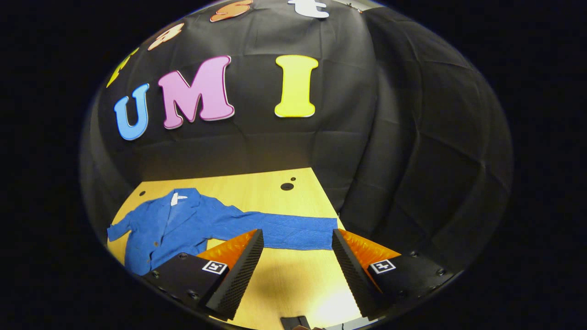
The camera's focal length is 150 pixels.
Distance of the garment near (x=183, y=224) from the lens? Report lengths in centimetres. Just the number.
35.9
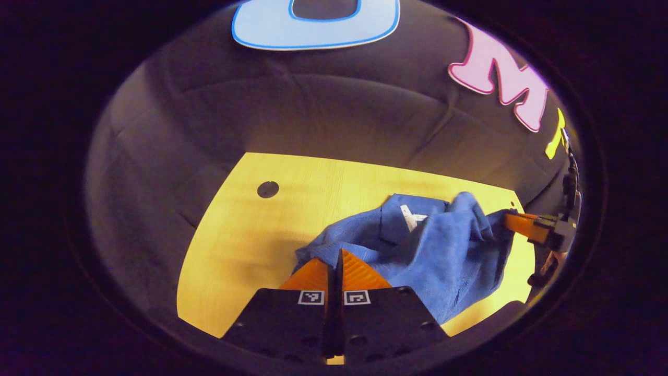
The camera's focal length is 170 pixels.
Distance of the spot at pixel (x=269, y=94) from the lens? Report lengths in centimetres. Just the number.
24.0
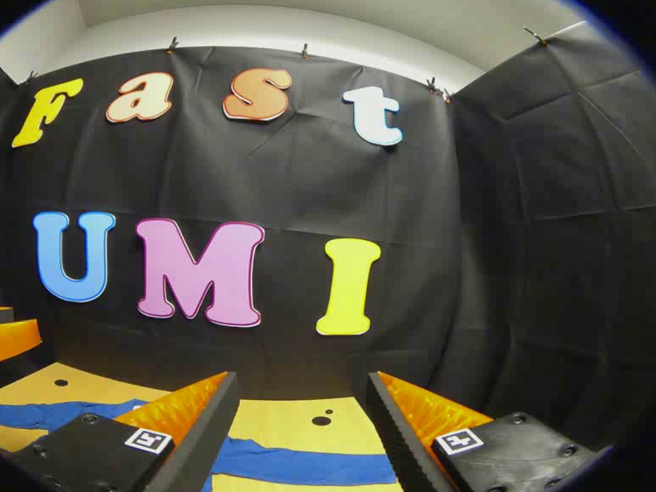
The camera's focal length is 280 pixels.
Distance of the spot at pixel (x=103, y=180) from the lens? Report lengths in centimetres. Just the number.
57.3
